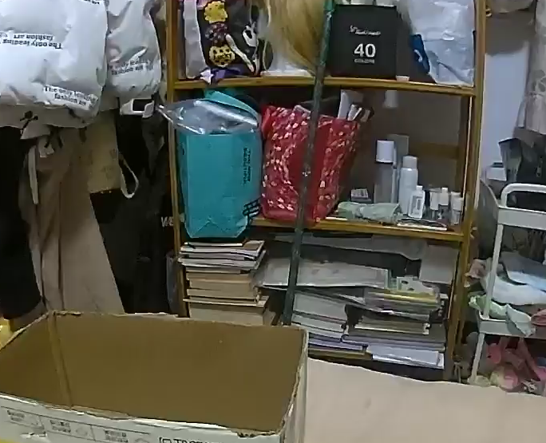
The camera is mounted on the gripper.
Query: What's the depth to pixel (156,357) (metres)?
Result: 0.414 m
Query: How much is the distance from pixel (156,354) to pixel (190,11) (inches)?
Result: 33.1 in
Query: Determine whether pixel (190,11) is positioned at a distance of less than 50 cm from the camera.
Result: no
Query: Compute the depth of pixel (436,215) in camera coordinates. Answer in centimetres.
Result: 110.3 cm
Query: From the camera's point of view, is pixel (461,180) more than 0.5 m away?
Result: yes
